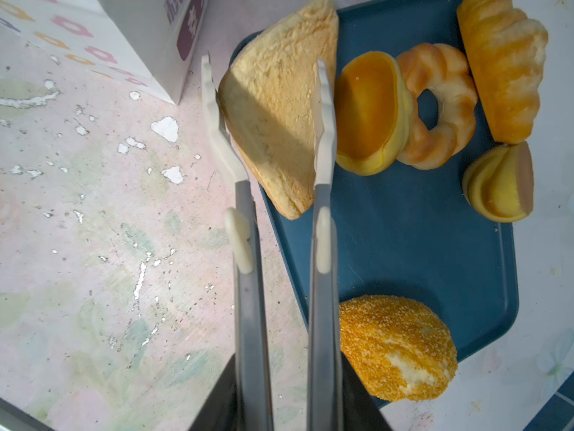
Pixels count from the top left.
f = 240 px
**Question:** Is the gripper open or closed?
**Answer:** It's open.

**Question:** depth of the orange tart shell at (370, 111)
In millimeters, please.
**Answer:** About 181 millimeters.

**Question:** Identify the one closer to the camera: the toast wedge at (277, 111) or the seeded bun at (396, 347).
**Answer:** The toast wedge.

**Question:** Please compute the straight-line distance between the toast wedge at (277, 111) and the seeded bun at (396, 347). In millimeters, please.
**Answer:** About 212 millimeters.

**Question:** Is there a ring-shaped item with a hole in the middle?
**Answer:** Yes, there is.

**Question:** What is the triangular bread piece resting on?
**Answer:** The triangular bread piece is resting on the dark blue tray.

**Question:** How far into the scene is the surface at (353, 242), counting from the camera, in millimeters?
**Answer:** About 252 millimeters.

